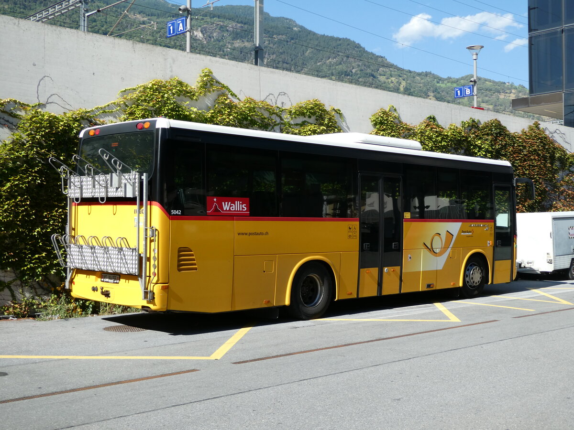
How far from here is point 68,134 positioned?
41.4 ft

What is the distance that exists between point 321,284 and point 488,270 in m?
5.67

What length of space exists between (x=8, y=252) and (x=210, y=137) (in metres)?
5.02

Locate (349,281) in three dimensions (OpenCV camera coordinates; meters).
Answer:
(1.20, 1.27, 11.92)

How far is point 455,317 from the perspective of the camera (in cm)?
1175

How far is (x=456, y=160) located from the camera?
14.1 m

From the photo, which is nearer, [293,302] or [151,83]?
[293,302]

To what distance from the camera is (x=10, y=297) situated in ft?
39.1

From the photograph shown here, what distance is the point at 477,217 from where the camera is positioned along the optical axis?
14.8 meters

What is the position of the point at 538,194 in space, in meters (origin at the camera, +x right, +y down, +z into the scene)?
(10.74, -0.87, 26.64)

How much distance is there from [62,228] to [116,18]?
62918 millimetres

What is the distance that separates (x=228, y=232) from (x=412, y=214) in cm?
479

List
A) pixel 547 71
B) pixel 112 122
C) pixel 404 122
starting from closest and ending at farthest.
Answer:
1. pixel 112 122
2. pixel 404 122
3. pixel 547 71

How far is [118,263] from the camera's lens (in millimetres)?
9508

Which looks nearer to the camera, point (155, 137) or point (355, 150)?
point (155, 137)

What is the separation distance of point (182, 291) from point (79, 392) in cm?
316

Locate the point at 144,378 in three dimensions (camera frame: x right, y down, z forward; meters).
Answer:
(-1.57, 1.80, 6.87)

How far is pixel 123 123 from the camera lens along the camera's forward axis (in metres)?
9.90

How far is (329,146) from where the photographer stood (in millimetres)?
11562

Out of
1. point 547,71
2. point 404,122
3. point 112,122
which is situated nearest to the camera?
point 112,122

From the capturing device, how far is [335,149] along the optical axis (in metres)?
11.7

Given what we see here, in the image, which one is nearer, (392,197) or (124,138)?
(124,138)

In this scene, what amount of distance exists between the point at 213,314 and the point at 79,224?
10.8 feet
